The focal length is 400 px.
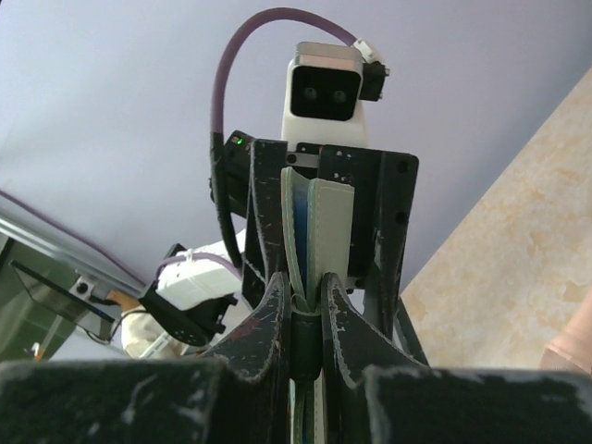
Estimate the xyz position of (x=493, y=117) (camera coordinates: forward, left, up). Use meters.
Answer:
(0.787, -0.402, 0.214)

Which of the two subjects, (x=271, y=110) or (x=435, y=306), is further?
(x=271, y=110)

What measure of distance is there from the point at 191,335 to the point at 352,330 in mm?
511

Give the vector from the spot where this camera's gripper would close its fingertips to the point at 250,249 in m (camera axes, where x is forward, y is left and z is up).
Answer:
(0.106, 0.034, 0.004)

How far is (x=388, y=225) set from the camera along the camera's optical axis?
22.4 cm

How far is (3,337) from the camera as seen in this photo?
165.13 inches

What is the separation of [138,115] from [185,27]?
18.6 centimetres

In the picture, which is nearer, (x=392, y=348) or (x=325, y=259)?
(x=392, y=348)

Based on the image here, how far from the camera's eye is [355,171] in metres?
0.25

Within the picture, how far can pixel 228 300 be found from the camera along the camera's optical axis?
58.7cm

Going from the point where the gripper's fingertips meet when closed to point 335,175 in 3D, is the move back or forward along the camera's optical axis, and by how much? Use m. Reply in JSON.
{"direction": "forward", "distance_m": 0.102}

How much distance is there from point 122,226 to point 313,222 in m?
0.82

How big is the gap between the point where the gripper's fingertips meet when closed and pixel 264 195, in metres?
0.10

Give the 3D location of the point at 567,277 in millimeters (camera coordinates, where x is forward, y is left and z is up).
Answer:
(505, -361, -74)

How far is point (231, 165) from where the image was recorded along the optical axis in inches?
12.72

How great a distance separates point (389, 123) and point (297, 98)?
0.59 meters

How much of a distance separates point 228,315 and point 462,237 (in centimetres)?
47.6

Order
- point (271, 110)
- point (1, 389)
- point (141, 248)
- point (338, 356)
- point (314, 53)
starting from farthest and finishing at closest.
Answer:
point (141, 248), point (271, 110), point (314, 53), point (338, 356), point (1, 389)

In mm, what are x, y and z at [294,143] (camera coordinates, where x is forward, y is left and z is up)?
(263, 0, 51)

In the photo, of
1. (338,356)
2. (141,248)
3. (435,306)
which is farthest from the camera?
(141,248)

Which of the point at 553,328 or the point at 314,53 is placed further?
the point at 553,328

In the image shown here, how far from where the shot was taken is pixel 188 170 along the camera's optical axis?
820mm

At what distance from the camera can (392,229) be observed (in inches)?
8.81

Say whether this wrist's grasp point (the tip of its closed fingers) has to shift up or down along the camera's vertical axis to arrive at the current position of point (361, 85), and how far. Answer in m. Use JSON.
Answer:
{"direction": "up", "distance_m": 0.104}

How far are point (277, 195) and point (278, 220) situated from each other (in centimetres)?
1.7

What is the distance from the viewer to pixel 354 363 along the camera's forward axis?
71mm

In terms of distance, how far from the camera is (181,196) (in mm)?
840
